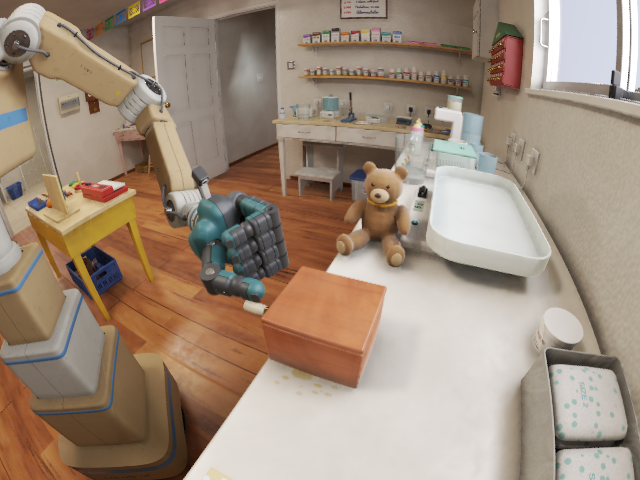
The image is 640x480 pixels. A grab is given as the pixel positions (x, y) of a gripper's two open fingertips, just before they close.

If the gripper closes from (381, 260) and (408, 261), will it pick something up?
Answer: Yes

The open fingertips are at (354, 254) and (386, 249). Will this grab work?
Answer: No

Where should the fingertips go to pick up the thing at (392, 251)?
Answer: [[381, 262], [409, 260]]

